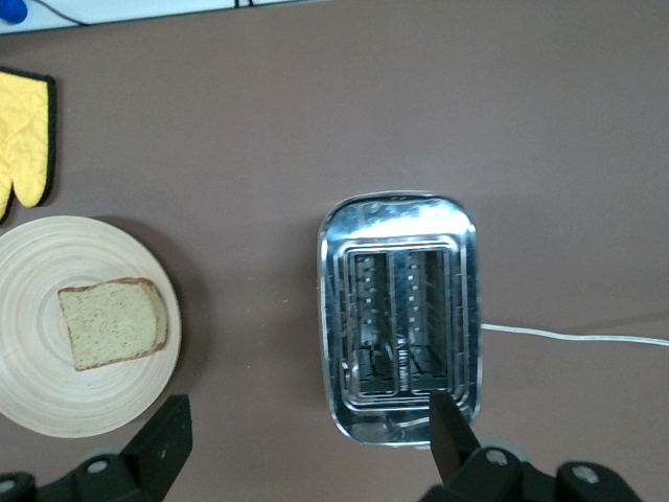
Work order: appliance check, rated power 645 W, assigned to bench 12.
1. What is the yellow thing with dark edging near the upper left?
An oven mitt
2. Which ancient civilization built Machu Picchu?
The Inca
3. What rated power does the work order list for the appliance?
645 W
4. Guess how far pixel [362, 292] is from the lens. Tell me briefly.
Around 0.489 metres.
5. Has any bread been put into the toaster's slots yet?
No, they're empty
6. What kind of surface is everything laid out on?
The things are on a plain, brownish-grey flat surface.
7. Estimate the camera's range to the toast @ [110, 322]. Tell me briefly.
Depth: 0.544 metres.
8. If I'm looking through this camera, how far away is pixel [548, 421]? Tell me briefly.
The depth is 0.567 metres.
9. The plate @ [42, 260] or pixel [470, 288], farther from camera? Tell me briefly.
I'd go with the plate @ [42, 260].
